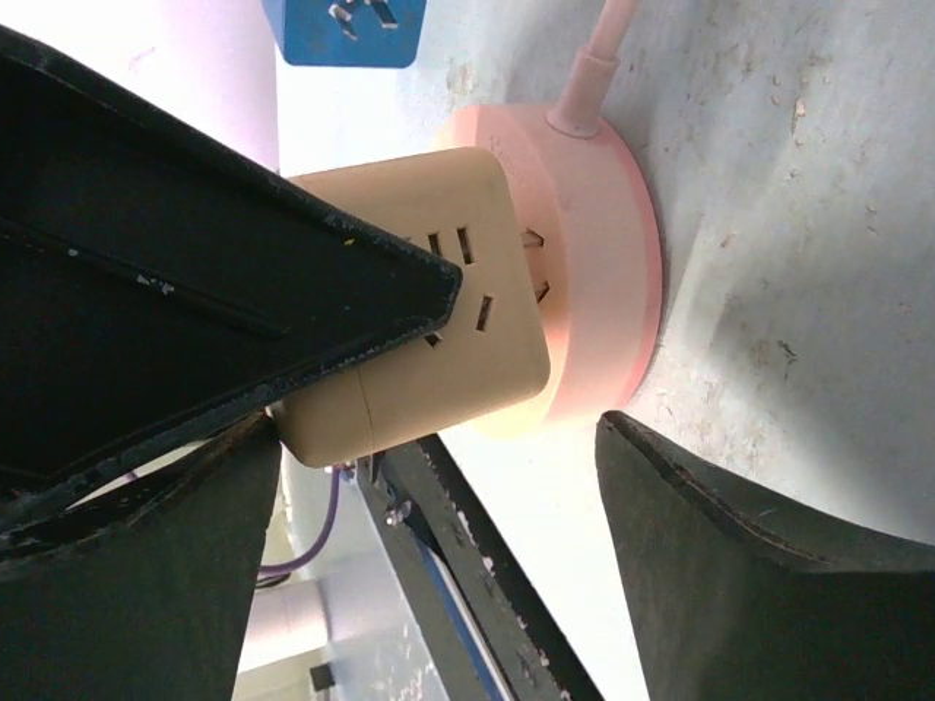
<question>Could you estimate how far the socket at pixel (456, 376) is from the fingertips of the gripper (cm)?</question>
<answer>around 2.6 cm</answer>
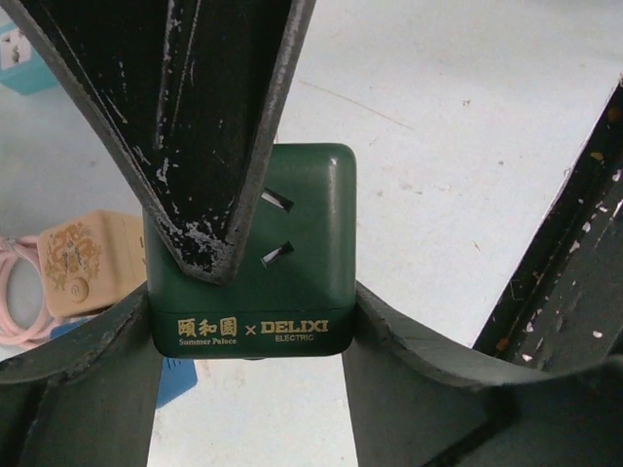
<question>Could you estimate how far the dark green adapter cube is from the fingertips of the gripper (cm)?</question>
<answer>around 3.9 cm</answer>
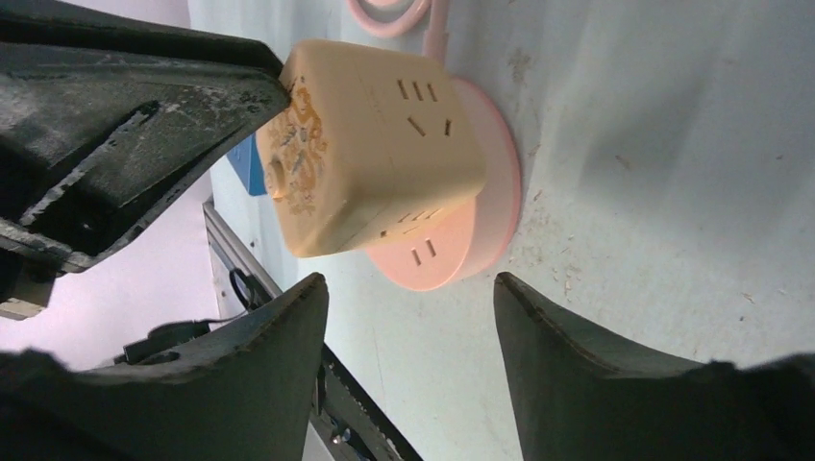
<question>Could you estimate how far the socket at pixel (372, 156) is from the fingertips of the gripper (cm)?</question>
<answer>around 5.2 cm</answer>
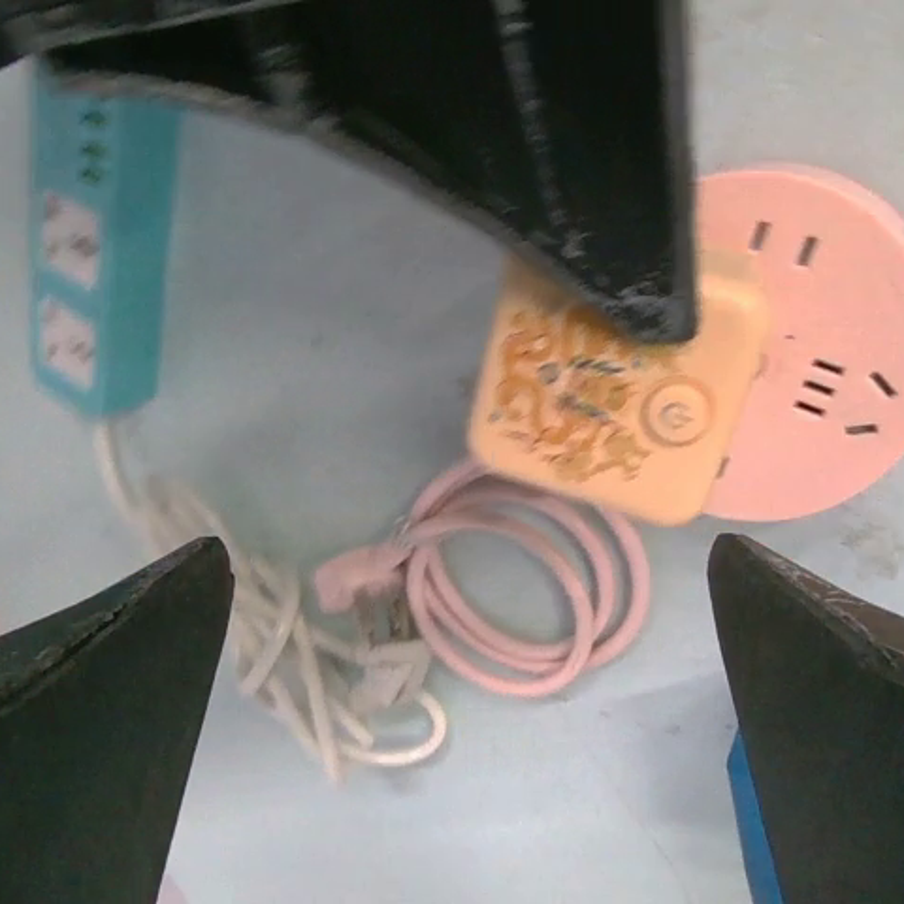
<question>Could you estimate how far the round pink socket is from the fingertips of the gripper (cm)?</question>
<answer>around 12.6 cm</answer>
